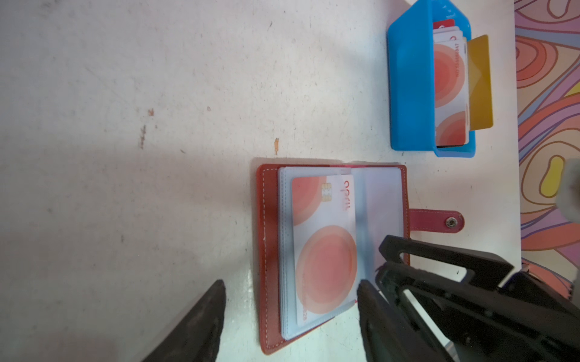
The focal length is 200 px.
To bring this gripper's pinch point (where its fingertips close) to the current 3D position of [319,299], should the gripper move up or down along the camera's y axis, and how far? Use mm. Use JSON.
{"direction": "down", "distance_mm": 22}

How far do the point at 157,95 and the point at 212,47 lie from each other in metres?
0.038

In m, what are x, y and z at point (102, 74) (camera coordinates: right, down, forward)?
(-0.079, -0.040, 0.084)

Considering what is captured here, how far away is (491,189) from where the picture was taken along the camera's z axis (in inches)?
14.33

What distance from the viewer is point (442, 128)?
0.591 feet

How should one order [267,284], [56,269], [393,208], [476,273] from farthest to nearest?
[393,208], [476,273], [267,284], [56,269]

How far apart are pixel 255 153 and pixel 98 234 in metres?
0.077

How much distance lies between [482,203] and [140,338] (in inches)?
18.01

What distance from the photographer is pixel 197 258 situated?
0.338ft

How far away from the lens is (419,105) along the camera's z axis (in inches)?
6.56

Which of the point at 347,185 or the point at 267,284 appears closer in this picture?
the point at 267,284

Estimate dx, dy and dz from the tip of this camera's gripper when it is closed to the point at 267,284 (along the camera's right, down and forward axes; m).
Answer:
(-0.014, 0.007, 0.023)

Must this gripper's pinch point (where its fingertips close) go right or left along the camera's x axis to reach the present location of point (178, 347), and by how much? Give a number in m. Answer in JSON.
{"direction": "left", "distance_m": 0.033}

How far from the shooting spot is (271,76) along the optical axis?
12.6 cm

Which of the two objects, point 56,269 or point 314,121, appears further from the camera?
point 314,121

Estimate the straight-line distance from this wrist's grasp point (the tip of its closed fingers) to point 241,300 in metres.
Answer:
0.037

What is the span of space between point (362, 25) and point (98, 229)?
221mm

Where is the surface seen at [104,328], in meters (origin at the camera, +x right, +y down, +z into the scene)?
(-0.078, 0.058, 0.084)

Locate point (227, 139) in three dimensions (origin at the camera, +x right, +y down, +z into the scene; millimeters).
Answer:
(-36, -20, 111)

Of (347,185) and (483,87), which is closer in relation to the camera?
(347,185)

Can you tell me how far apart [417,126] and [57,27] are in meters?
0.215

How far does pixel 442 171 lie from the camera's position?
0.257 metres

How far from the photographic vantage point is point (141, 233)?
0.091m

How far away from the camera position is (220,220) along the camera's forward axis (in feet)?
0.358

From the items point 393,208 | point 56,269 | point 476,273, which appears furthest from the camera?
point 393,208

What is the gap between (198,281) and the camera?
103 mm

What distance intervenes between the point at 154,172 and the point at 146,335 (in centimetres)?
6.9
